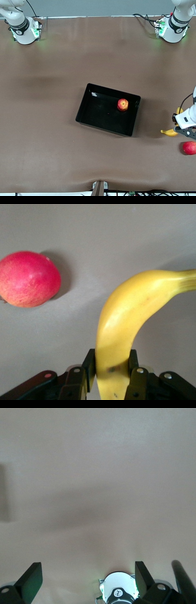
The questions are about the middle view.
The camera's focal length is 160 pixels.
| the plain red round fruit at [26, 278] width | 2.9 inches. |
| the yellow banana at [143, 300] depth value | 4.9 inches. |
